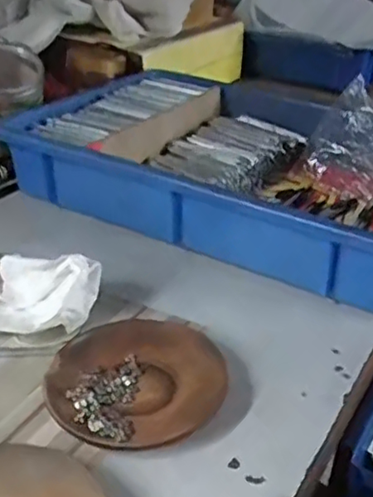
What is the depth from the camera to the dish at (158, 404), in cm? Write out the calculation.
Edge pixels: (43, 383), (228, 383)
Real size across the view ≈ 12.3 cm
Size in the image = 228 − 43 = 185 px
Focal length ≈ 610 px
Distance from the camera = focal length × real size ÷ size in the image = 610 × 12.3 ÷ 185 = 40.6 cm
